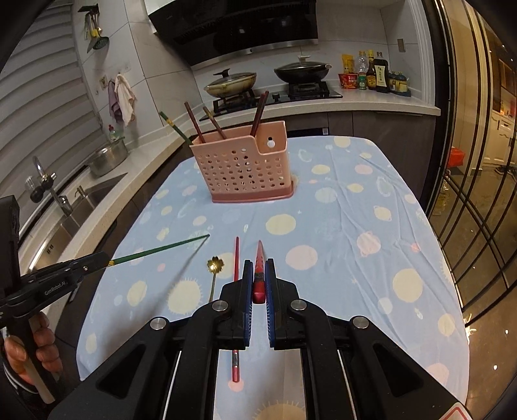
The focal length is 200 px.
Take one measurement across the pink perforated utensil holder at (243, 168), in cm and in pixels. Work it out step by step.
Physical span ~ 16.0 cm
Opposite edges: (236, 127), (246, 202)
Span in the image = sqrt((246 - 236)**2 + (202 - 127)**2) = 76 px
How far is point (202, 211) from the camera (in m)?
0.44
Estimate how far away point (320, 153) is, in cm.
51.9
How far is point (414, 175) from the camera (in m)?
0.90
